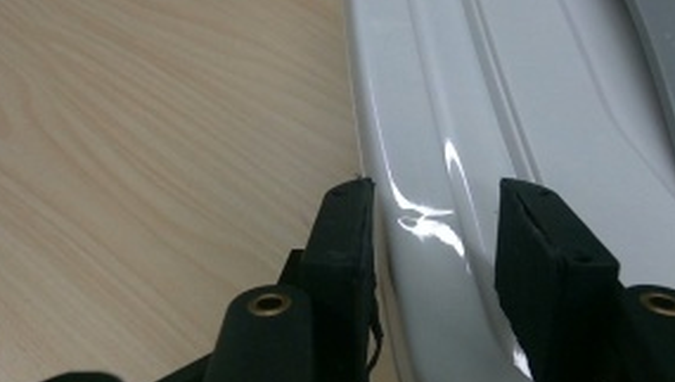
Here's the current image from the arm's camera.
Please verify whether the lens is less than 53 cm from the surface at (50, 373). yes
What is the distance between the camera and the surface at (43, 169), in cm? 27.4 cm.
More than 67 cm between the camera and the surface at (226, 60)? no
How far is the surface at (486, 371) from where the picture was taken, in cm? 9.2 cm from the camera.
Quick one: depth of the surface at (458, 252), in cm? It's 10.5 cm away.
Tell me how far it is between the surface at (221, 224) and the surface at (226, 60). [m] Somewhere around 0.109 m.
